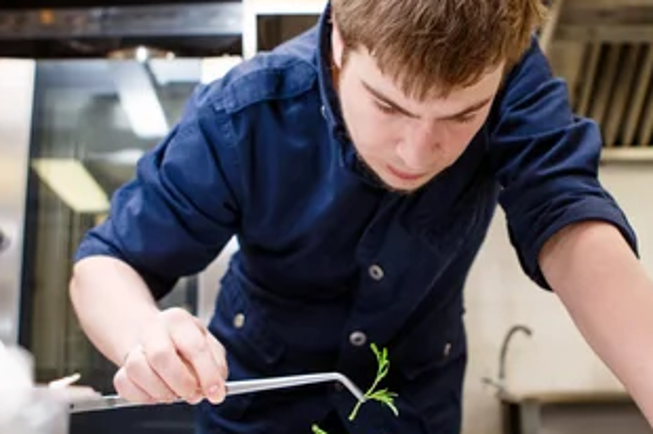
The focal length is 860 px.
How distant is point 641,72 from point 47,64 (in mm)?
1741

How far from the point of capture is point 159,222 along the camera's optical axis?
1171 millimetres

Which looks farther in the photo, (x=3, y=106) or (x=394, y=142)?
(x=3, y=106)

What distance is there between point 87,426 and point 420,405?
999mm

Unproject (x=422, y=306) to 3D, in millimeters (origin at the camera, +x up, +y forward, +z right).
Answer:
(-132, 1271, 142)

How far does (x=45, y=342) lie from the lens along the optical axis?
6.72 ft

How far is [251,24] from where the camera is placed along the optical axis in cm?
212

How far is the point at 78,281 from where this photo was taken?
1.14 meters

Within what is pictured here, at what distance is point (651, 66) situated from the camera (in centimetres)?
264

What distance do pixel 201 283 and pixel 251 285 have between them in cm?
76

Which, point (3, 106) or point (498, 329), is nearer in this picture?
point (3, 106)

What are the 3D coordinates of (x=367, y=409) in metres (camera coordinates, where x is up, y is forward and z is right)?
(-0.27, 1.21, 0.06)

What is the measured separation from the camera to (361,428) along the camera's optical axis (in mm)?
1204

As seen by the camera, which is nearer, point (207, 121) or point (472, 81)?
point (472, 81)

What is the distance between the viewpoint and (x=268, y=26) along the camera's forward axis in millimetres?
2272

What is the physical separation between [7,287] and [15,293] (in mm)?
26

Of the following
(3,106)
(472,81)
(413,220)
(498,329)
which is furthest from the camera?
(498,329)

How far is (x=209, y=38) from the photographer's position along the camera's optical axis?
227 cm

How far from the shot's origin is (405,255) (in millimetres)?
1166

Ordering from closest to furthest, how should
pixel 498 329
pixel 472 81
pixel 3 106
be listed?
pixel 472 81
pixel 3 106
pixel 498 329

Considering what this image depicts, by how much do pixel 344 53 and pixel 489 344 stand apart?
197 centimetres

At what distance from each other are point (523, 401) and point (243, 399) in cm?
138

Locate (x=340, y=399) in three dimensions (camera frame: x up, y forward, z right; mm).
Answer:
(-255, 1204, 20)
